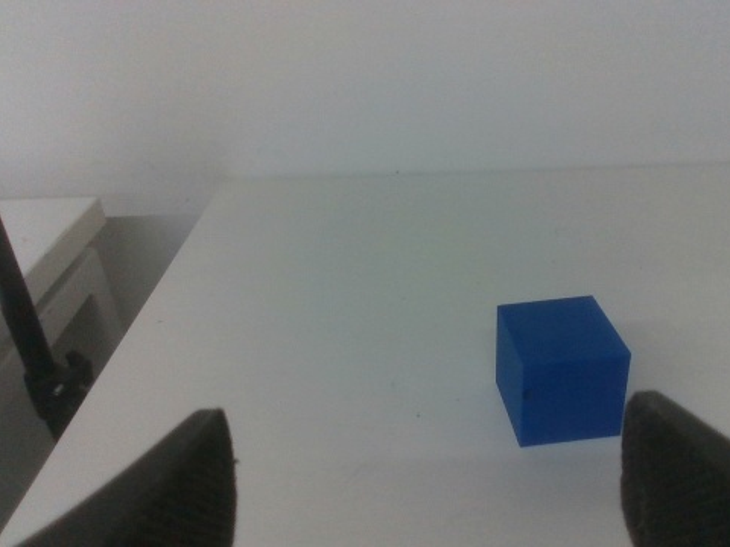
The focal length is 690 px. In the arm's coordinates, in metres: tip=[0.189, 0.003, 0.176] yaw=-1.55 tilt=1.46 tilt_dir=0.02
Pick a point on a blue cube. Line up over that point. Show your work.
Blue cube: at (563, 369)
Going straight down, the gripper lands: below the picture
Gap right in the picture ≈ 0.061 m
Gap up in the picture ≈ 0.160 m
Picture right, in the arm's axes = (cos(yaw), sin(yaw)) = (cos(-1.55), sin(-1.55)) = (0.021, -1.000)
Picture up, in the arm's axes = (-sin(yaw), cos(yaw)) = (1.000, 0.021)
Move = gap right × picture right + gap up × picture up = 0.061 × (0.021, -1.000) + 0.160 × (1.000, 0.021) = (0.161, -0.058) m
Target = tip + move = (0.189, 0.003) + (0.161, -0.058) = (0.350, -0.055) m
Distance to move = √(0.161² + (-0.058)²) = 0.171 m
Lined up before moving (within 0.02 m)? 0.171 ≥ 0.02, so no
